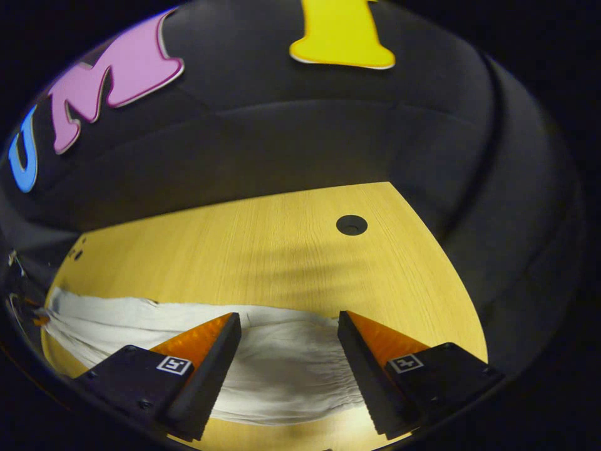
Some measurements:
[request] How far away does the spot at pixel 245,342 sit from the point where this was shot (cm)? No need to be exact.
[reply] About 19 centimetres
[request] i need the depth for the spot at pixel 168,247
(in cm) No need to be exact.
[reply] About 36 centimetres
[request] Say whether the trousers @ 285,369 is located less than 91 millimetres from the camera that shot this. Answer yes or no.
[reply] No
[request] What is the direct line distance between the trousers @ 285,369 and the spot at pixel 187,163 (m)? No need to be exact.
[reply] About 0.42 metres
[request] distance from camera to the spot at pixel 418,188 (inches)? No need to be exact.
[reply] About 18 inches
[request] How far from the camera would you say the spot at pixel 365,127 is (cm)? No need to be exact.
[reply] About 35 centimetres
